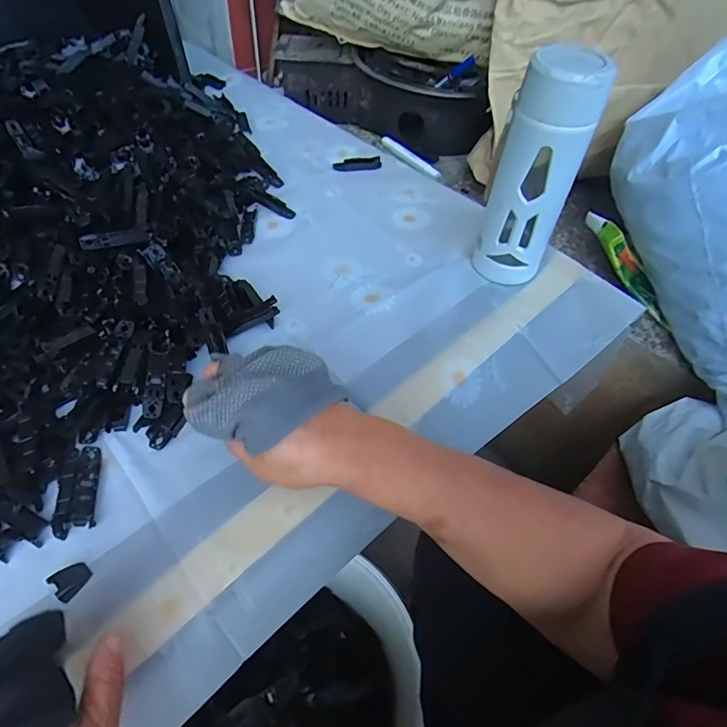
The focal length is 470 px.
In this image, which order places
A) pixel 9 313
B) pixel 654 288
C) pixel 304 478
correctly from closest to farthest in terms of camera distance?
pixel 304 478 → pixel 9 313 → pixel 654 288

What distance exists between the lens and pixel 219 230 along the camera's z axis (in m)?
0.515

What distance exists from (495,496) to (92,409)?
1.071 feet

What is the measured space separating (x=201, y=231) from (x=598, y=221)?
0.507 m

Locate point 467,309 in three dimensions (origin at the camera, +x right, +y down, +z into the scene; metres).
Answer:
(0.105, -0.054, 0.481)

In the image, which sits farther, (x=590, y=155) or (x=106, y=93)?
(x=590, y=155)

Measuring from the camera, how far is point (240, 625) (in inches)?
13.17

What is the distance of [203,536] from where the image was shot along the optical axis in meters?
0.345

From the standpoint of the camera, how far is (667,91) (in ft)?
2.053

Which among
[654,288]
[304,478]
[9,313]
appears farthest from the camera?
[654,288]

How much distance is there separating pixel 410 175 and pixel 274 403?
44.5 cm

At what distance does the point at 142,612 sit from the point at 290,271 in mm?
341

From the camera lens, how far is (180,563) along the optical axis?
0.336m

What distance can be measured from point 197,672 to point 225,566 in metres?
0.068

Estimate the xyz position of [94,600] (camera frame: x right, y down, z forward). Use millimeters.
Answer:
(-181, 160, 319)

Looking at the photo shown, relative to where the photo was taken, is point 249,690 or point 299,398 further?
point 249,690

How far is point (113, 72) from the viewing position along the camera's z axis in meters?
0.637

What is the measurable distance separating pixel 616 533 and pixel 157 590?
1.026ft

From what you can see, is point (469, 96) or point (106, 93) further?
point (469, 96)

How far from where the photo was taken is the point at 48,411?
389mm

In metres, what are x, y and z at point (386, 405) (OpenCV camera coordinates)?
(0.020, 0.037, 0.417)

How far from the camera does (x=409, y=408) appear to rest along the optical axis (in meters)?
0.413

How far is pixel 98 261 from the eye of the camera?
0.475 metres
